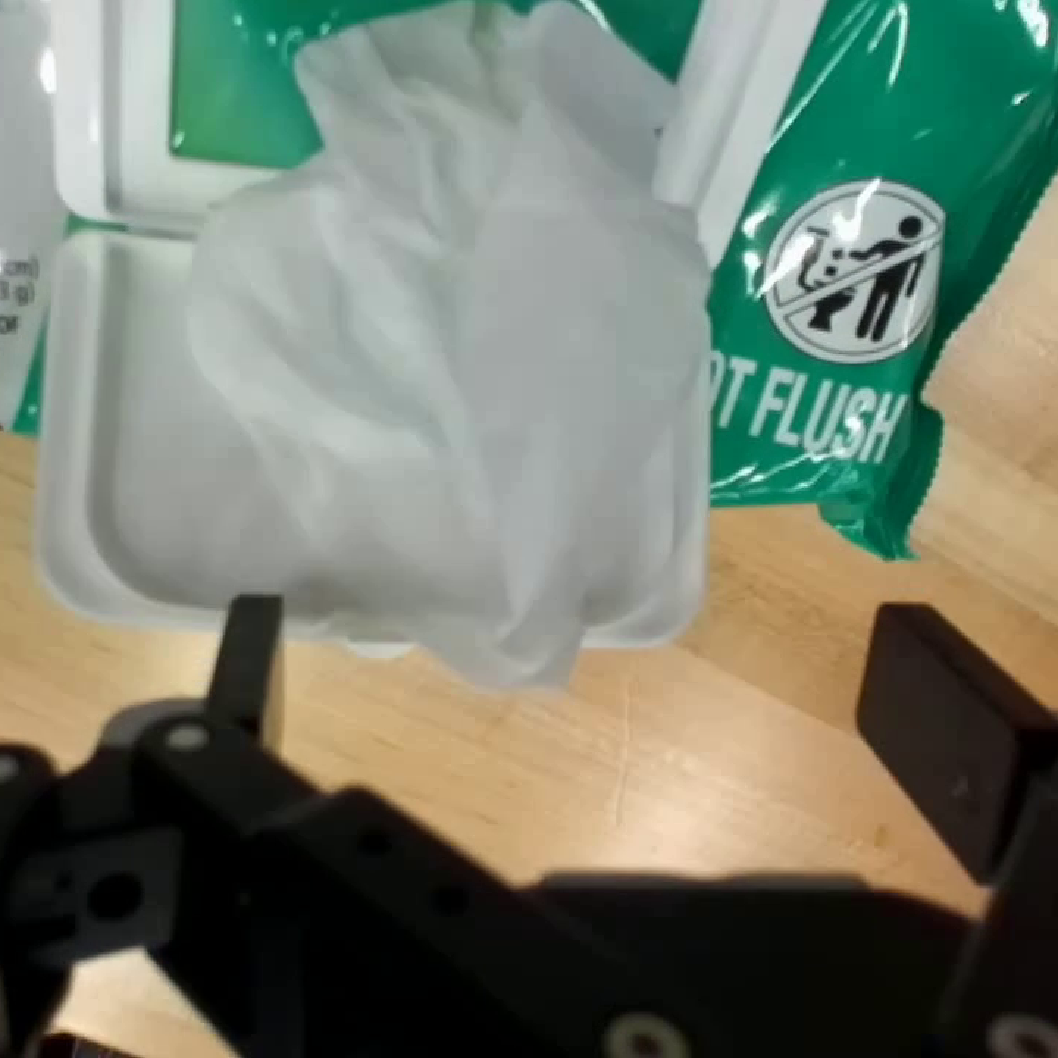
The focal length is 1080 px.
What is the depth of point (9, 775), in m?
0.105
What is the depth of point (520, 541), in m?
0.159
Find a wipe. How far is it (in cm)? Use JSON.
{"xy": [448, 321], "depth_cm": 15.4}
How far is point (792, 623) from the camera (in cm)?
27.2
